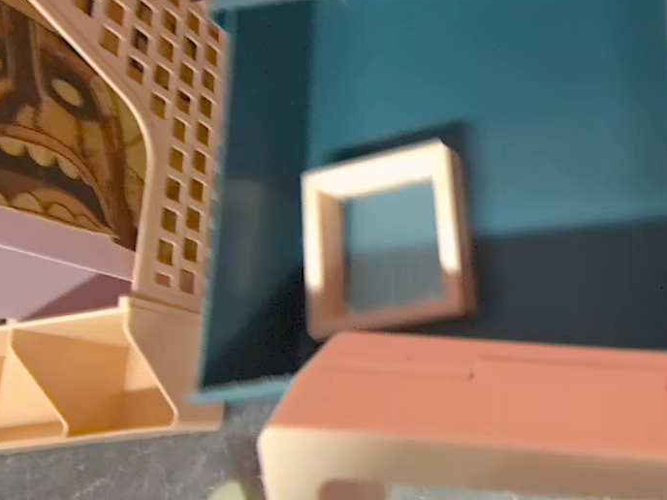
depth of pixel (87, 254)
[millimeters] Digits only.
453
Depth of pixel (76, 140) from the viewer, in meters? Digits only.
0.469
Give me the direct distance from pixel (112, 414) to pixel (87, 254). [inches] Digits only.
5.6
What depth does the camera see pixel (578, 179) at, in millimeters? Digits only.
269
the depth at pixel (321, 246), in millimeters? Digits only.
309
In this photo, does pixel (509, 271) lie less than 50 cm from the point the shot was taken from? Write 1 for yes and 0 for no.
1
